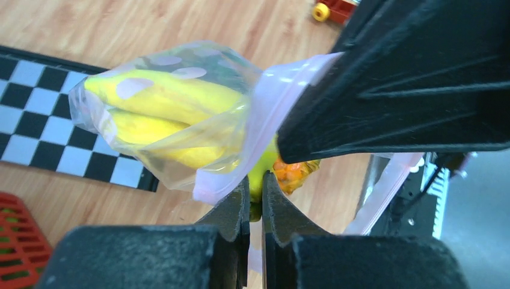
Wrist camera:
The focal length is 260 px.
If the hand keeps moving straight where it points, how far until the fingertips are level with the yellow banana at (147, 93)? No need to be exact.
~5 cm
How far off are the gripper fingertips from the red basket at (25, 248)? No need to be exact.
~33 cm
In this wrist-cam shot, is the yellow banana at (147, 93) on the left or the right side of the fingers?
Left
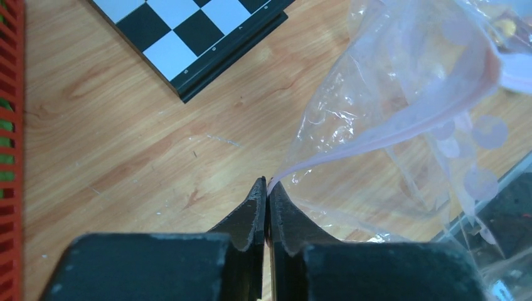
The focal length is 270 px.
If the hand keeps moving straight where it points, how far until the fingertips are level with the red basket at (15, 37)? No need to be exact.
~16 cm
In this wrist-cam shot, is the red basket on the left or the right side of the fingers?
Left
